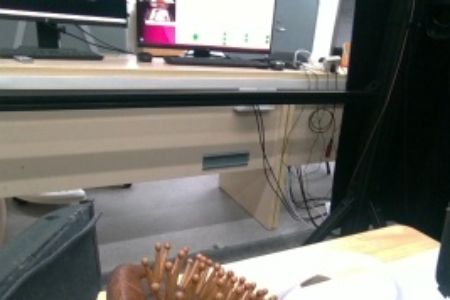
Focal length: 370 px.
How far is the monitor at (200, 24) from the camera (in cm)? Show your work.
Physical size ≈ 60.2 cm
Opposite edges: (137, 24), (272, 24)
Apparent size = 272 − 137 = 135 px
Depth = focal length × physical size / apparent size = 370 × 60.2 / 135 = 165.0 cm
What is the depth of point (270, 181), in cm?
166.1
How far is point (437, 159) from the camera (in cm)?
138.7
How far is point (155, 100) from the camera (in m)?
0.981
